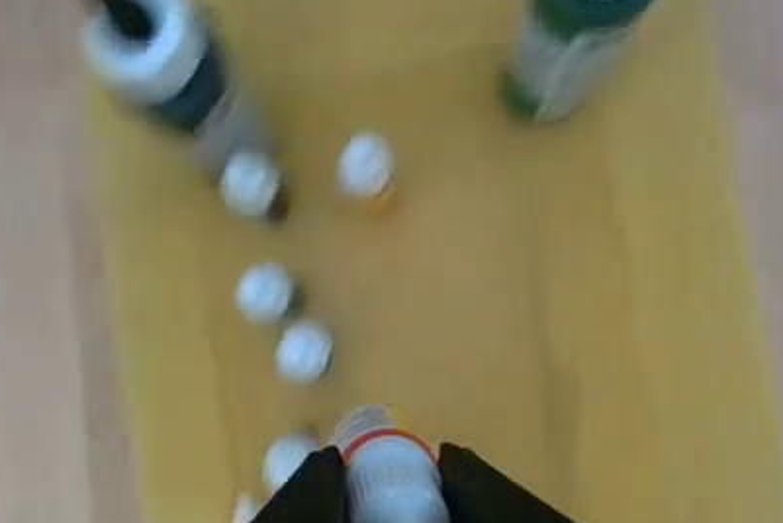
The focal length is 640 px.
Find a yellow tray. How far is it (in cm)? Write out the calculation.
Position in the image: (539, 308)
Opposite edges: (114, 295), (754, 295)
Apparent size = 754 - 114 = 640 px
Real size ≈ 25.0 cm
Depth = focal length × real size / apparent size = 640 × 25.0 / 640 = 25.0 cm
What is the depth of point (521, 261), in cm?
24.4
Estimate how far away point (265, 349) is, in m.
0.257
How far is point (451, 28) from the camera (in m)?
0.248
